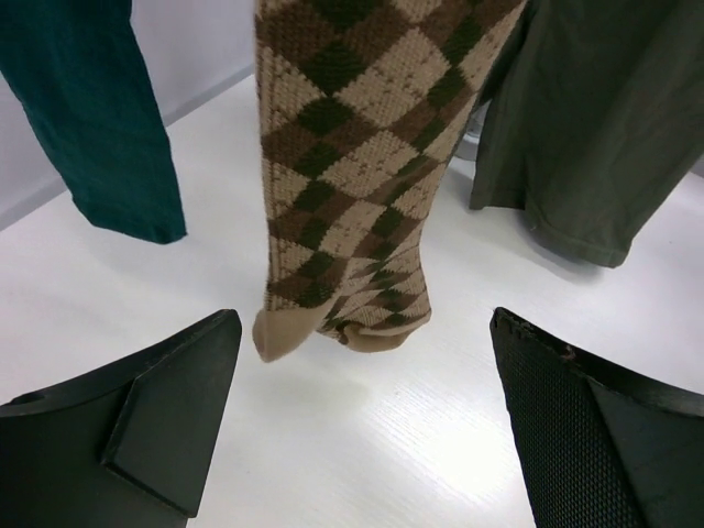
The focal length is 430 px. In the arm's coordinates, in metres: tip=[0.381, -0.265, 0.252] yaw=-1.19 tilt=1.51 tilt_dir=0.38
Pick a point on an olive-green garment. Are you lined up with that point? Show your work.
Olive-green garment: at (592, 132)
Spot straight below the gripper: (331, 465)
Offset right in the picture ≈ 0.214 m
Offset up in the picture ≈ 0.249 m
Picture right, in the arm's axes = (cos(yaw), sin(yaw)) = (cos(-1.19), sin(-1.19)) = (0.372, -0.928)
Picture up, in the arm's axes = (-sin(yaw), cos(yaw)) = (0.928, 0.372)
Move = offset right × picture right + offset up × picture up = 0.214 × (0.372, -0.928) + 0.249 × (0.928, 0.372) = (0.311, -0.106) m
New position = tip + move = (0.381, -0.265) + (0.311, -0.106) = (0.692, -0.371) m
Distance to move = √(0.311² + (-0.106)²) = 0.329 m
Lined up (within 0.02 m)? 0.329 ≥ 0.02, so no
